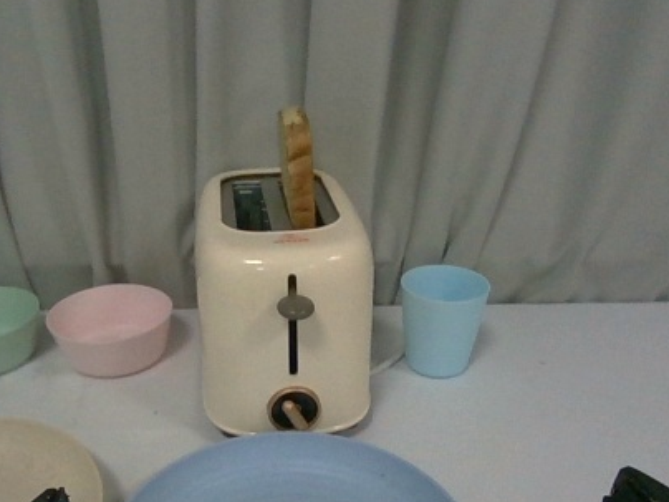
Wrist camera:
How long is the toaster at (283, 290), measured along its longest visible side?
18.9 centimetres

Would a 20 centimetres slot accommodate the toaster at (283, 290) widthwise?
Yes

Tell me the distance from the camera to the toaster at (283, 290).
44.9 centimetres

